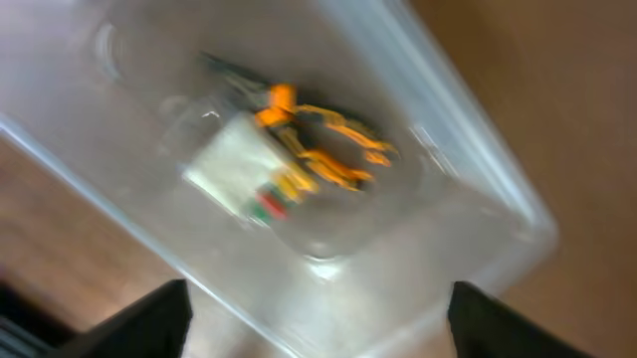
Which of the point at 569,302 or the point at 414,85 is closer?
the point at 414,85

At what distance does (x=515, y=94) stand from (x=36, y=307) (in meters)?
0.485

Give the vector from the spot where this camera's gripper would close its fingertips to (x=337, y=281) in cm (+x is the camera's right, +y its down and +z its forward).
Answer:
(2.2, 6.8, 22.4)

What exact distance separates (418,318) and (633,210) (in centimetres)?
22.9

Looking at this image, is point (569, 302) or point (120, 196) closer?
point (120, 196)

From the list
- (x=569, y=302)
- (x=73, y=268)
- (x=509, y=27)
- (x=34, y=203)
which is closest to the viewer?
(x=509, y=27)

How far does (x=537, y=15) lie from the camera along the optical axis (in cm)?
24.5

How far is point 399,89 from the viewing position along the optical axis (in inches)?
10.19

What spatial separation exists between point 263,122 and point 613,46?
0.929ft

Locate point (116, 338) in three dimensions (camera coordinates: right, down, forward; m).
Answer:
(-0.039, 0.031, 0.062)

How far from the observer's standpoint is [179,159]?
0.892 ft

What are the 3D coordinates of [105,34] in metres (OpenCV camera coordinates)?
(-0.156, -0.107, 0.237)

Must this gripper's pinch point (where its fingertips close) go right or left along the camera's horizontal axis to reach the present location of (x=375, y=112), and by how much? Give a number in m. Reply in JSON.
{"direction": "right", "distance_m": 0.049}

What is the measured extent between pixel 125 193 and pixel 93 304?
0.432 ft

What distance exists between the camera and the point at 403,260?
31.3 centimetres

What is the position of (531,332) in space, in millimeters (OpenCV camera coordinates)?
(43, 30, 63)

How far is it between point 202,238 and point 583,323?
414 millimetres

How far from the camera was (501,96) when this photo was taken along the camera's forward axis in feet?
0.867

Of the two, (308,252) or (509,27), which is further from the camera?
(308,252)

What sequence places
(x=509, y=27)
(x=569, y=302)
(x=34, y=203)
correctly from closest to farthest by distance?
(x=509, y=27) → (x=34, y=203) → (x=569, y=302)

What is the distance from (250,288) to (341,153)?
162 mm

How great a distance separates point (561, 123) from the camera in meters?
0.274

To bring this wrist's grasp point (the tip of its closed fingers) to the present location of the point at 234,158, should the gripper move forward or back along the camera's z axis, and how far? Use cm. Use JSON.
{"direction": "forward", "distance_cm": 14.0}

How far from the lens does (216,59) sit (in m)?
0.246

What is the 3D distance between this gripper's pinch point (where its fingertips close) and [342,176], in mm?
183

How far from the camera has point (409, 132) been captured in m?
0.271

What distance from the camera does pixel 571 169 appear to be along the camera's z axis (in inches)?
11.32
